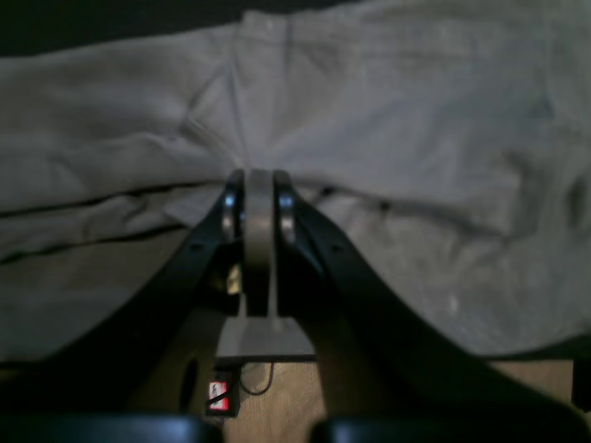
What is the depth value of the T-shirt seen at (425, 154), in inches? 8.2 in.
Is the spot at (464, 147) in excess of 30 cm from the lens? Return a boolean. False
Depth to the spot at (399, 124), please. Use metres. 0.208 m.
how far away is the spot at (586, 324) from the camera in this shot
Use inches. 8.5 in.
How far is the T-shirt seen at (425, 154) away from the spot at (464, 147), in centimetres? 2.3 cm.
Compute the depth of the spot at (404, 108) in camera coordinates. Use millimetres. 208 mm.
